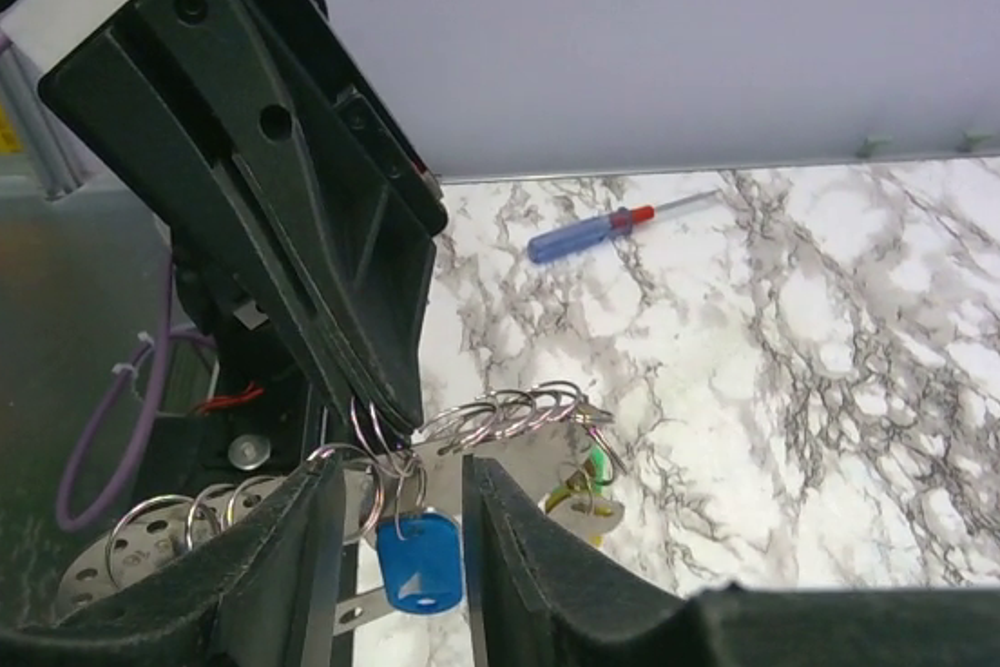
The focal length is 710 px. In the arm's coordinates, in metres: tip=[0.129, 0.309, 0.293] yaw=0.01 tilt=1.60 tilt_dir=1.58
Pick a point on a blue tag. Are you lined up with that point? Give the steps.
Blue tag: at (419, 562)
Spot straight below the gripper: (406, 532)
Error right in the picture ≈ 0.002 m
Error up in the picture ≈ -0.004 m
Picture right, in the arm's axes = (cos(yaw), sin(yaw)) = (cos(0.01), sin(0.01)) = (1.000, 0.010)
Picture up, in the arm's axes = (-sin(yaw), cos(yaw)) = (-0.010, 1.000)
Move = error right · picture right + error up · picture up = 0.002 · (1.000, 0.010) + (-0.004) · (-0.010, 1.000) = (0.002, -0.004) m
Target = tip + move = (0.129, 0.309) + (0.002, -0.004) = (0.131, 0.305) m
Distance to move = √(0.002² + (-0.004)²) = 0.004 m
Lined up (within 0.02 m)? 0.004 < 0.02, so yes
